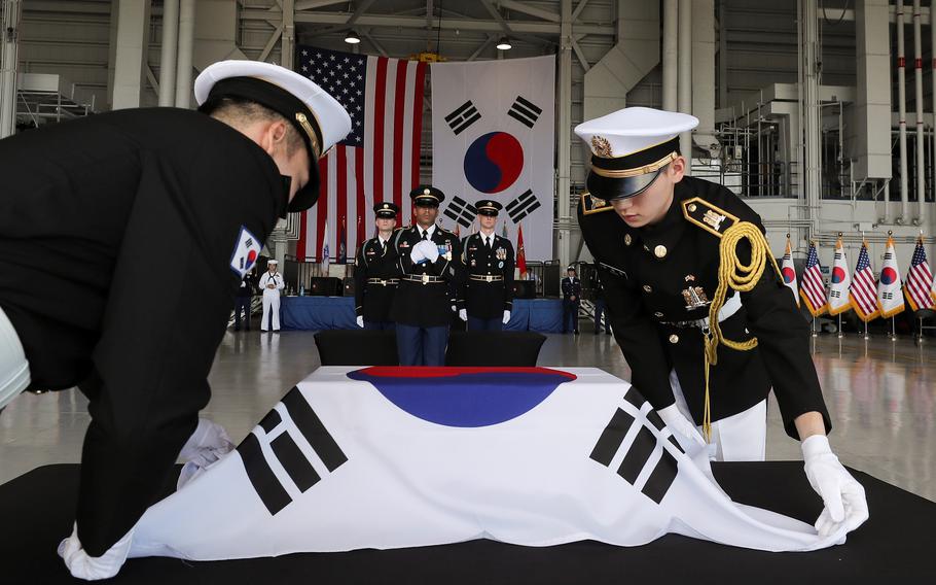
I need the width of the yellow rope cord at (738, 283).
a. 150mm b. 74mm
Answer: a
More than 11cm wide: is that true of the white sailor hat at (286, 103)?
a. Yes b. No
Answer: a
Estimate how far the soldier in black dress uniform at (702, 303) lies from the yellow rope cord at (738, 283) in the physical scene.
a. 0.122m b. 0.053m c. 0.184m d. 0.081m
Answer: c
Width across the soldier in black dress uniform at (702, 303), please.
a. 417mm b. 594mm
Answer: a
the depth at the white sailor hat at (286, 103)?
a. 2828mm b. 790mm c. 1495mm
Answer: c
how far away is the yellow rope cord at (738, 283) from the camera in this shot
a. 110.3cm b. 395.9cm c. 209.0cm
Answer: c
